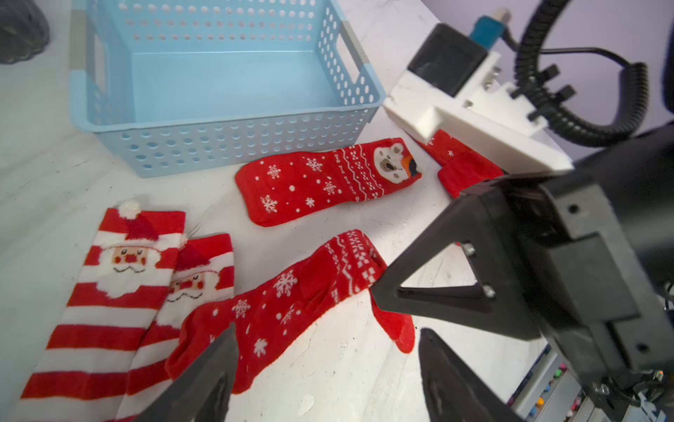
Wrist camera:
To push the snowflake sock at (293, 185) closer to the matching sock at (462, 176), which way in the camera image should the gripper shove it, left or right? right
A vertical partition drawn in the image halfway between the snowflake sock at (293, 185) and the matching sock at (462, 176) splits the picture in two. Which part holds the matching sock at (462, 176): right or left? right
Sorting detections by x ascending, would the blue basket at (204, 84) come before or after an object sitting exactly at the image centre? before
